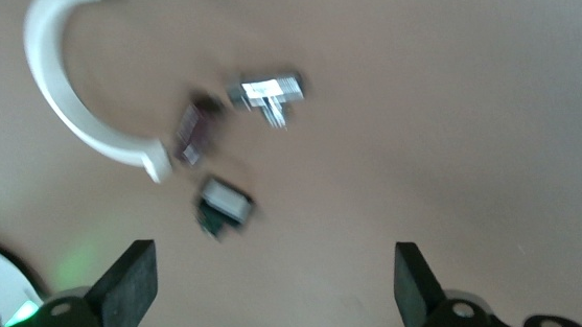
<question>What planar move lines the claw up with the white curved clip seen at column 47, row 59, no forward motion?
[A] left: 21cm; down: 9cm [B] right: 21cm; down: 9cm [C] left: 21cm; up: 9cm [D] right: 21cm; up: 9cm</question>
<answer>C</answer>
<question>What forward distance along the approach axis separates the fingertips from the white curved clip seen at column 47, row 59?
[A] 35cm [B] 6cm [C] 20cm [D] 11cm</question>
<answer>C</answer>
